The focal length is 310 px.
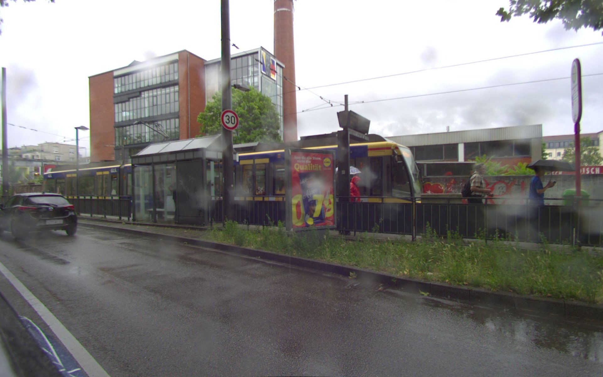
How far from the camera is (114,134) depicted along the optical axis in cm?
4373

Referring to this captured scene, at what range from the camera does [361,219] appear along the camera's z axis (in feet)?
25.5

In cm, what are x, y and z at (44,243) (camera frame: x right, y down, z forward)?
(-749, 161, 931)

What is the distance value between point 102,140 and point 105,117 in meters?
3.18

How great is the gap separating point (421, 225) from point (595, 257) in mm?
2883

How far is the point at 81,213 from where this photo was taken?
9.95m

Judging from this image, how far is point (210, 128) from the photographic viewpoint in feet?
104

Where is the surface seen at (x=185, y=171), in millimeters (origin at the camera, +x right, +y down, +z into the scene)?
(-3877, -551, 10943)

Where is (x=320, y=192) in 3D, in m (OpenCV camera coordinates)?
(0.57, 0.11, 7.47)

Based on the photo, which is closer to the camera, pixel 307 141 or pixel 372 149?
pixel 372 149

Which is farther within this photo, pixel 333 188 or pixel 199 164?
pixel 199 164

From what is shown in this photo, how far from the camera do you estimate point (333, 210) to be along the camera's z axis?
7.59 meters

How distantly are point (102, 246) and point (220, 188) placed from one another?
3960 millimetres

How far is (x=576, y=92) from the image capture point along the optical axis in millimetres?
5982

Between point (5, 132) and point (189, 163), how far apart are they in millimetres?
21109

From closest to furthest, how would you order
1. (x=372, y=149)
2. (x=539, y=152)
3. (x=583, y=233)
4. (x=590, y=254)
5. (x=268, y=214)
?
(x=590, y=254), (x=583, y=233), (x=268, y=214), (x=372, y=149), (x=539, y=152)

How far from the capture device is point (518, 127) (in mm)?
19759

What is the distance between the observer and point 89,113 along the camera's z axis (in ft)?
151

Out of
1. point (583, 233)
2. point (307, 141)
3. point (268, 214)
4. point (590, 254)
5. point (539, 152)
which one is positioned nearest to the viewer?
point (590, 254)

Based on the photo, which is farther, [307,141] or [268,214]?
[307,141]

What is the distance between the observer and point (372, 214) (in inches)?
299

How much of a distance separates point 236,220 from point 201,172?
84.9 inches

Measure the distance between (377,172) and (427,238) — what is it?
357 cm
